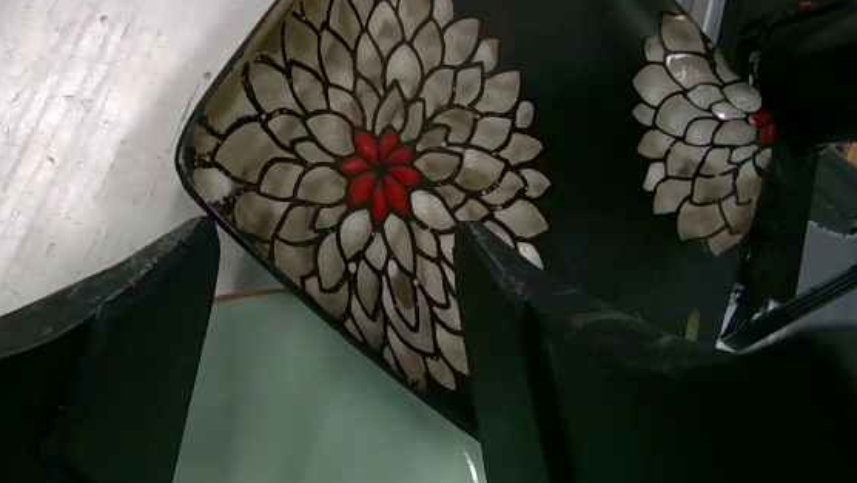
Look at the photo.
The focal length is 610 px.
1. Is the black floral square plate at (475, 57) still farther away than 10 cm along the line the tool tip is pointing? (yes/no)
no
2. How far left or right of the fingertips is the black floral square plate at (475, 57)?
For the fingers to line up with the black floral square plate at (475, 57), the hand should shift 4.7 cm to the right.
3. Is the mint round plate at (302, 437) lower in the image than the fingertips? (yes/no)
Yes.
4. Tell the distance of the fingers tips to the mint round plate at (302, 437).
Measured at the fingertips, my distance to the mint round plate at (302, 437) is 7.5 cm.
